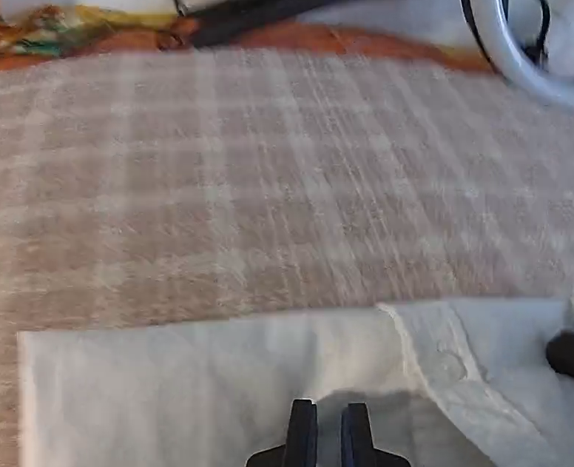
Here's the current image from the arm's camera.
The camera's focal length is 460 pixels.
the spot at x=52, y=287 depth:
179 millimeters
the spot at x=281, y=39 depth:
364 millimeters
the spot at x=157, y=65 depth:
297 millimeters
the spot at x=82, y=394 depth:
144 millimeters
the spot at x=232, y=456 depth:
131 millimeters
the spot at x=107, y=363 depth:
152 millimeters
